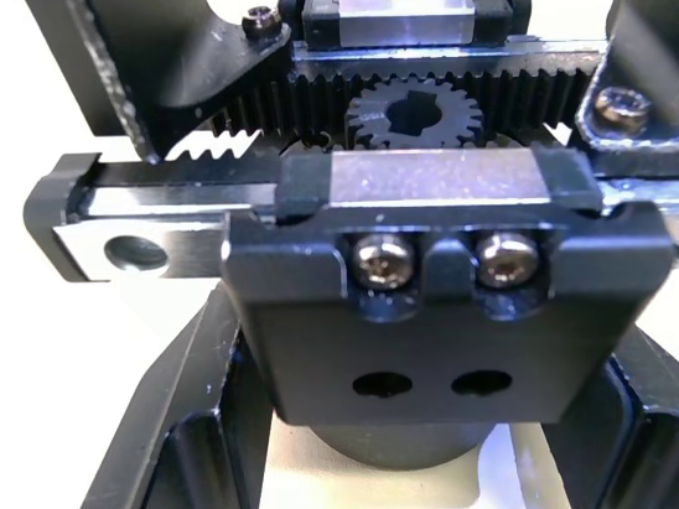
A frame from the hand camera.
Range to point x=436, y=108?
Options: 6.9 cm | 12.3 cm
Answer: 6.9 cm
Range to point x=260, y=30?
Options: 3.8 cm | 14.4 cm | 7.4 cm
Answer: 7.4 cm
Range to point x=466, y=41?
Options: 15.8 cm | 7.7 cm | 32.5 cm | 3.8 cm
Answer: 7.7 cm
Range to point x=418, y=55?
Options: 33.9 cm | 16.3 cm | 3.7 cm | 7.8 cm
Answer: 7.8 cm
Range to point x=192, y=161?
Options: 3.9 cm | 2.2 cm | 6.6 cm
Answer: 6.6 cm
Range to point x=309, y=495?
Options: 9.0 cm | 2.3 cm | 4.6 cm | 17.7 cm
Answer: 9.0 cm
